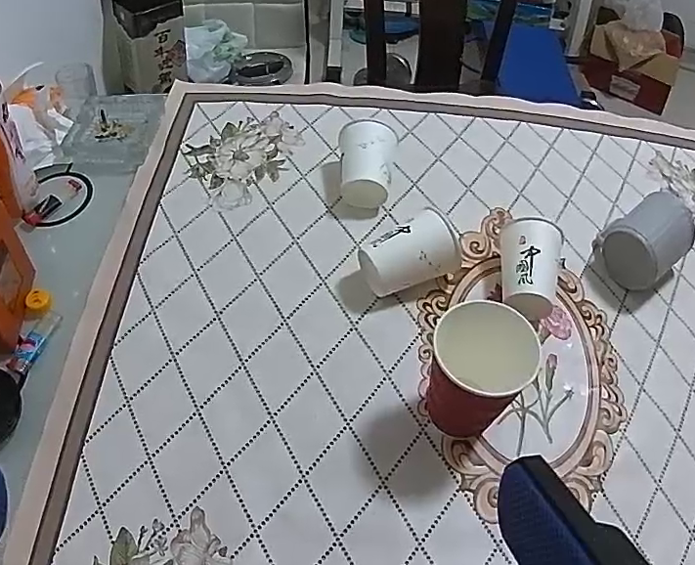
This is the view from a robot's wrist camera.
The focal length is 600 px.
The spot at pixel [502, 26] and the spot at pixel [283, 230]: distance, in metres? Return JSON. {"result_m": 1.03}
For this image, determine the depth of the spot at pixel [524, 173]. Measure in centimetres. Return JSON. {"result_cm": 75}
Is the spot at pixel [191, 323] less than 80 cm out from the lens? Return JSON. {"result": true}
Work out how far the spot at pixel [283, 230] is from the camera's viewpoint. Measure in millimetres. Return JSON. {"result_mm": 668}
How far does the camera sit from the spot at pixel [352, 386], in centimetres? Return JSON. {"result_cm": 55}
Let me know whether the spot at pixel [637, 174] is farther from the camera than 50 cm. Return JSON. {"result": true}
